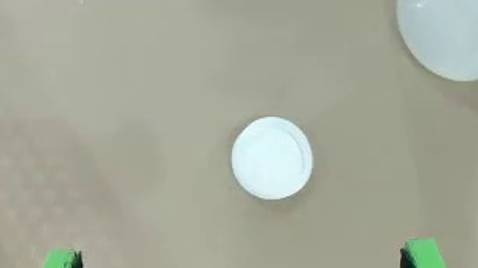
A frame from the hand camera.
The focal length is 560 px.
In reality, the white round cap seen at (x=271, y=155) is 5.5 cm wide.
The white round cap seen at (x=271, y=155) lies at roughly 36.4 cm from the camera.
